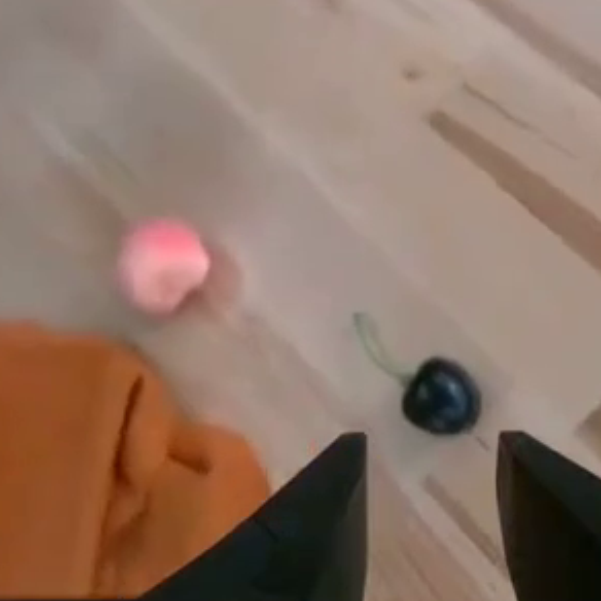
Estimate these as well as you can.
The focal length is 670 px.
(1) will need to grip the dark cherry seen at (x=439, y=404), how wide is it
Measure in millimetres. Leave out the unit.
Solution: 24
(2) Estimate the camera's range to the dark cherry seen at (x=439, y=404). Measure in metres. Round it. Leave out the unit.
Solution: 0.21
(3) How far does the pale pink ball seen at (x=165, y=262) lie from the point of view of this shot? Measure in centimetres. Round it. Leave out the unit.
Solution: 23
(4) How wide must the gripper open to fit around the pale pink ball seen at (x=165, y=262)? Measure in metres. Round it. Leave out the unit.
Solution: 0.03
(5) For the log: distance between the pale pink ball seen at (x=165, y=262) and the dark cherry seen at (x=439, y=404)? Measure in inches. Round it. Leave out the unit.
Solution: 4
